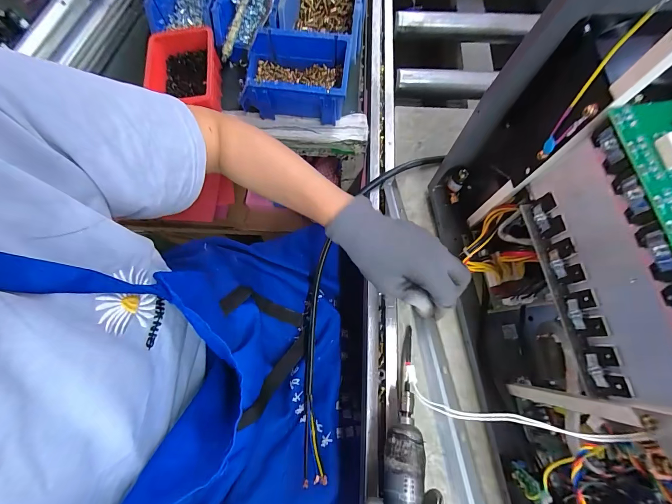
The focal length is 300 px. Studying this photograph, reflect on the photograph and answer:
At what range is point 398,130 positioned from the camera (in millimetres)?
503

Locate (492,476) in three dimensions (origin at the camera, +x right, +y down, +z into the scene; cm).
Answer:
(18.7, 26.9, 36.0)

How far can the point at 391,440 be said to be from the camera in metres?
0.325

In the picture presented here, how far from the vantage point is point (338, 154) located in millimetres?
494

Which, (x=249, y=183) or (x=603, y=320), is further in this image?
(x=249, y=183)

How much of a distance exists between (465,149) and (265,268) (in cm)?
36.4

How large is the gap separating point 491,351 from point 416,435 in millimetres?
155

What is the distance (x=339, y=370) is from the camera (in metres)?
0.502

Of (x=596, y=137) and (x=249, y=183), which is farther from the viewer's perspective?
(x=249, y=183)

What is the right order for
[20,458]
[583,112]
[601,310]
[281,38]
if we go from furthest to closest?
[281,38] > [601,310] > [583,112] > [20,458]

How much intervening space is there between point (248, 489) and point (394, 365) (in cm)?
25.8

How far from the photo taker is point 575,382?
30.5 centimetres

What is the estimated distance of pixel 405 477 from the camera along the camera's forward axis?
300 millimetres

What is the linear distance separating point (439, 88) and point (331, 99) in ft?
0.900

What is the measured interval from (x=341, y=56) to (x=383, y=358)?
442 millimetres

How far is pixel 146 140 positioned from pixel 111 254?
10.2 cm

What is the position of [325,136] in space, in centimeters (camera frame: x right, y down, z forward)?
(-1.7, -17.9, 46.8)

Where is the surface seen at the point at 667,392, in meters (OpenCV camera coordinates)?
(0.242, 0.102, 0.220)

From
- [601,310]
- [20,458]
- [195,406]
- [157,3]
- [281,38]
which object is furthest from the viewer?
[157,3]

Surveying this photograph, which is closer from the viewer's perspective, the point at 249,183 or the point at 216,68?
the point at 249,183

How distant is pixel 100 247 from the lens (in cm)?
19.5

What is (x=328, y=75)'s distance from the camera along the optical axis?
47.1 cm

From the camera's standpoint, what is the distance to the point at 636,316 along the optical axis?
235 mm
